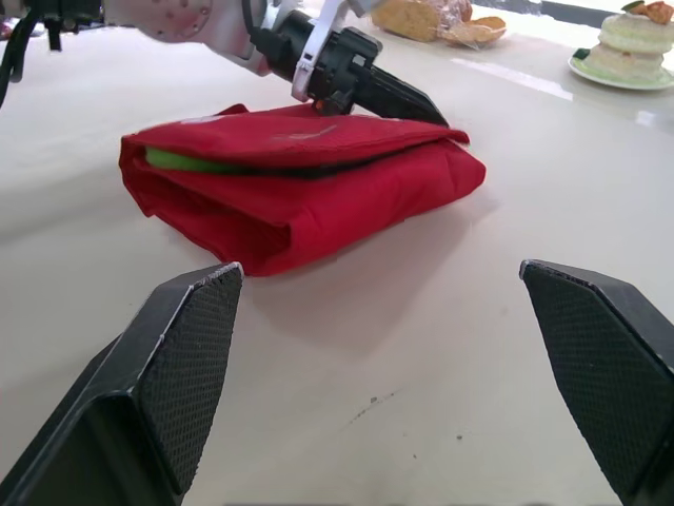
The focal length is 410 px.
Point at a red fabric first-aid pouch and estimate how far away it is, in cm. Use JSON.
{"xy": [377, 171], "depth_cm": 23.1}
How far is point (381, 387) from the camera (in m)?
0.184
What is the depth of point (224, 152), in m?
0.208
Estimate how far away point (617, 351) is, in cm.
6.7
